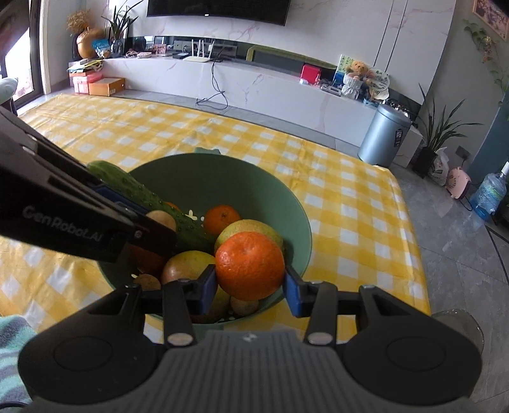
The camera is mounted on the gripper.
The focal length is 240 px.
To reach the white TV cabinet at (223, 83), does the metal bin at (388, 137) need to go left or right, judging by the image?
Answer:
left
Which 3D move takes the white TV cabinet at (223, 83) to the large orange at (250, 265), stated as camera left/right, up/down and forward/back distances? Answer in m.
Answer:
right 0.20 m, then down 1.00 m, then back 1.44 m
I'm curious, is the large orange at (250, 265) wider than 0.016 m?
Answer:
yes
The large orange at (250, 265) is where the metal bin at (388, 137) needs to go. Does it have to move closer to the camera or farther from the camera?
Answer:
closer
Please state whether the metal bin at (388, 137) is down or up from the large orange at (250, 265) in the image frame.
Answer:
up
